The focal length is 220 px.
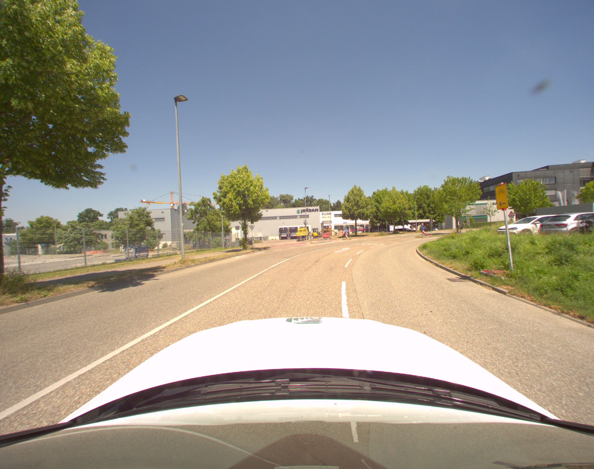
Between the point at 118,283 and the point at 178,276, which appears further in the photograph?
the point at 178,276

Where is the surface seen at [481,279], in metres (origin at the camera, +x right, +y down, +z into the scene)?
(5.00, 1.27, 6.17)

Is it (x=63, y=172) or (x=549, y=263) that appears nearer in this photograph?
(x=549, y=263)

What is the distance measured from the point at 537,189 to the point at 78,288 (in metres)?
57.1

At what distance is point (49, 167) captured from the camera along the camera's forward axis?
6182 mm

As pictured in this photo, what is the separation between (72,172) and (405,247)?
20541mm

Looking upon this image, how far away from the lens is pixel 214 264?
37.2ft

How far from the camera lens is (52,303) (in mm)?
5149

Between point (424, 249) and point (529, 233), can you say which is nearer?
point (529, 233)

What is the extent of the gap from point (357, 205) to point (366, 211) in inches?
91.9

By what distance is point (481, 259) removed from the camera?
7.18 m

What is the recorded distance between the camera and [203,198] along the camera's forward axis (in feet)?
126

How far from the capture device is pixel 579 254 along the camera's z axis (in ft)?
20.1

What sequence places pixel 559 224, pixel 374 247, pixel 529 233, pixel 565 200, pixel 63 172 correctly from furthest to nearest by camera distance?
1. pixel 565 200
2. pixel 374 247
3. pixel 559 224
4. pixel 529 233
5. pixel 63 172

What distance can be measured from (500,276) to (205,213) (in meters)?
41.6

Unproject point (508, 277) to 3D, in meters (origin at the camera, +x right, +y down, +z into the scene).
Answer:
(5.30, 1.11, 5.67)

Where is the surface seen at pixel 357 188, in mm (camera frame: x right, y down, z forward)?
(11611, -9079, 45745)

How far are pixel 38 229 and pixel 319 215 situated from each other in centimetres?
7972

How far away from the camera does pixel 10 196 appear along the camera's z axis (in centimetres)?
529

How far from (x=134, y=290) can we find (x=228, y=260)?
678 cm

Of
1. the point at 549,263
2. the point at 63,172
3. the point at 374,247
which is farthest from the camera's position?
the point at 374,247

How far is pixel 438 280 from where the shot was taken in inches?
265

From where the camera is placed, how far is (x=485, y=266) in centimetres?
695
